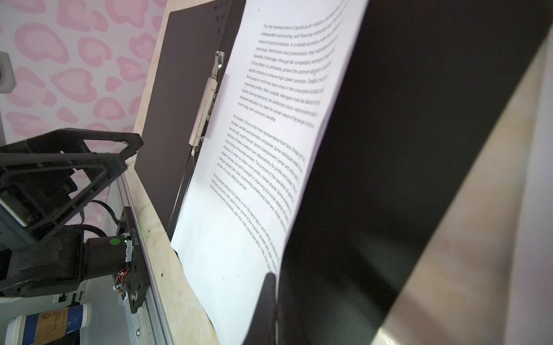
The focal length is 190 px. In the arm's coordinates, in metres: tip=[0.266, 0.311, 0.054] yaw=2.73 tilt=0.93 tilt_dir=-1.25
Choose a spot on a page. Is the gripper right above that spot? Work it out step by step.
Page: at (294, 42)
Going straight down, the gripper lands at: (316, 264)
Gap right in the picture ≈ -0.008 m
Gap up in the picture ≈ 0.156 m
Picture right, in the arm's axes = (cos(yaw), sin(yaw)) = (cos(2.73), sin(2.73)) = (-0.916, 0.400)
Picture up, in the arm's axes = (-sin(yaw), cos(yaw)) = (-0.400, -0.916)
Move = gap right × picture right + gap up × picture up = -0.008 × (-0.916, 0.400) + 0.156 × (-0.400, -0.916) = (-0.055, -0.146) m
Goal = tip + move = (0.266, 0.311) + (-0.055, -0.146) = (0.211, 0.165) m
Distance to move = √((-0.055)² + (-0.146)²) = 0.156 m
Lined up (within 0.02 m)? 0.156 ≥ 0.02, so no
